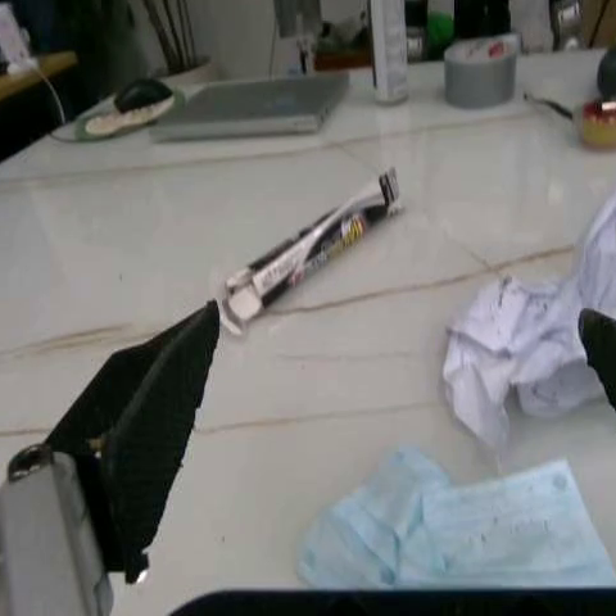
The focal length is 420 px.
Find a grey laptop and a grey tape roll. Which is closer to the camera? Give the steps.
Grey laptop: at (297, 103), depth ≈ 65.5 cm
Grey tape roll: at (479, 64), depth ≈ 56.9 cm
Depths: 56.9 < 65.5
Answer: grey tape roll
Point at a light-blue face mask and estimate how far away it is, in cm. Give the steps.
Pixel: (407, 531)
Edges: (317, 519), (587, 516)
Apparent span = √((587 − 317)² + (519 − 516)²) = 270 px
Physical span ≈ 14.2 cm
Distance = focal length × physical span / apparent span = 420 × 14.2 / 270 = 22.1 cm
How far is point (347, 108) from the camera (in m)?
0.66
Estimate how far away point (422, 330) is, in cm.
32.1
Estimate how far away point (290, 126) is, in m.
0.61
